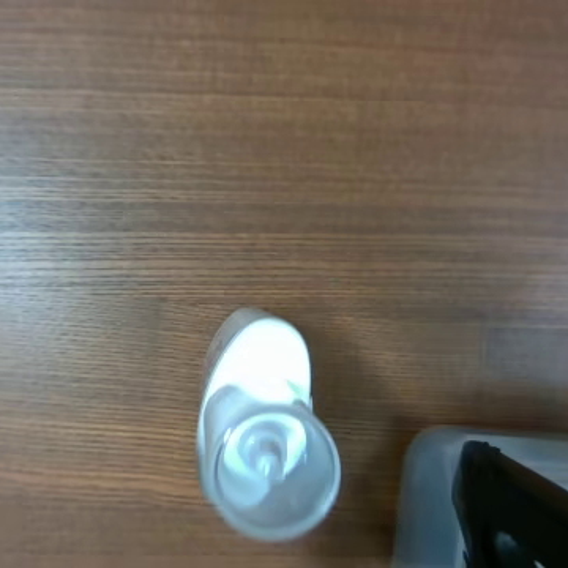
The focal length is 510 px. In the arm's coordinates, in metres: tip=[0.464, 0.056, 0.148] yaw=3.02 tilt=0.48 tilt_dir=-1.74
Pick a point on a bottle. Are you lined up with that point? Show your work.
Bottle: pixel (264, 440)
Going straight down, the gripper lands at: (219, 433)
Error right in the picture ≈ 0.010 m
Error up in the picture ≈ -0.002 m
Picture right, in the arm's axes = (cos(yaw), sin(yaw)) = (cos(3.02), sin(3.02)) = (-0.993, 0.121)
Picture up, in the arm's axes = (-sin(yaw), cos(yaw)) = (-0.121, -0.993)
Move = error right × picture right + error up × picture up = 0.010 × (-0.993, 0.121) + (-0.002) × (-0.121, -0.993) = (-0.010, 0.003) m
Target = tip + move = (0.464, 0.056) + (-0.010, 0.003) = (0.454, 0.059) m
Length of the move = √((-0.010)² + 0.003²) = 0.010 m
Lined up (within 0.02 m)? 0.010 < 0.02, so yes
